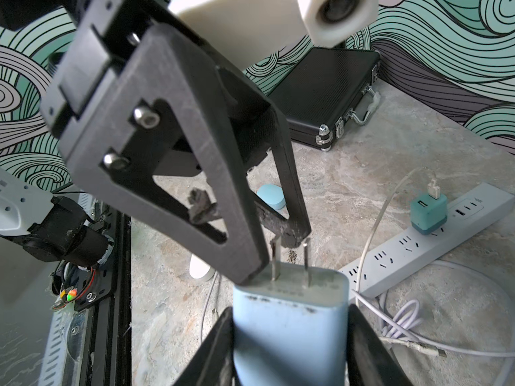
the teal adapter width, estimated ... 2 inches
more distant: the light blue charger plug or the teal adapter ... the teal adapter
